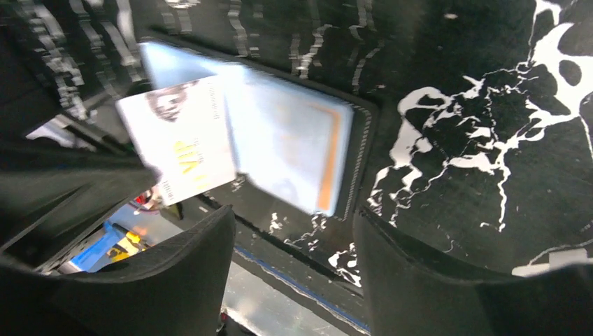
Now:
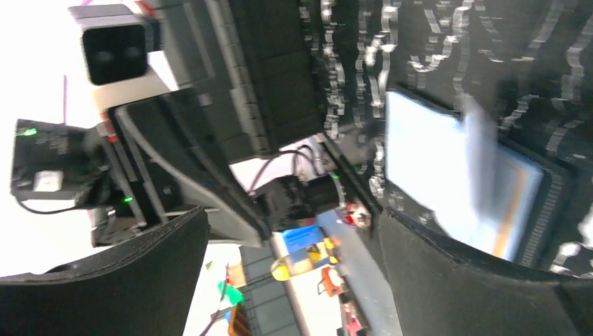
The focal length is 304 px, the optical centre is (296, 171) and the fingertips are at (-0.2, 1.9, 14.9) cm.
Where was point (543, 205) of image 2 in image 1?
[360, 144]
